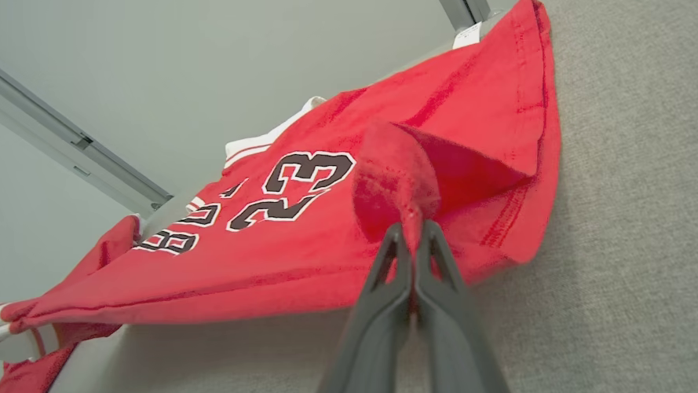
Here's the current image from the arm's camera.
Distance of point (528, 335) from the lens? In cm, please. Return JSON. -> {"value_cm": 15.3}
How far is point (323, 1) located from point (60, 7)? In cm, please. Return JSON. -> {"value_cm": 56.7}
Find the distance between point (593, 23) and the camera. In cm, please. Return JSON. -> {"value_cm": 25.2}
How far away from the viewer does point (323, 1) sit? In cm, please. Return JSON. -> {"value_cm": 74.6}
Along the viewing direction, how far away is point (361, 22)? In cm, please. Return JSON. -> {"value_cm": 75.6}
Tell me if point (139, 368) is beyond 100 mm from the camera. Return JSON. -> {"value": true}
